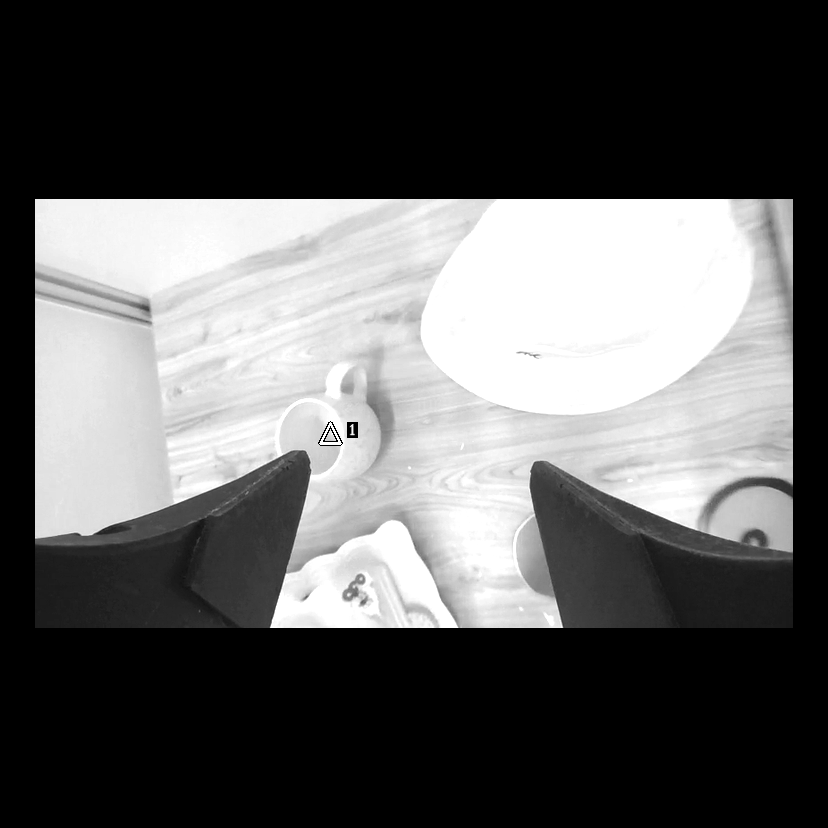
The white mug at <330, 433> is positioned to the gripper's left.
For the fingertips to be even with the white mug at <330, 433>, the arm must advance 15.7 cm.
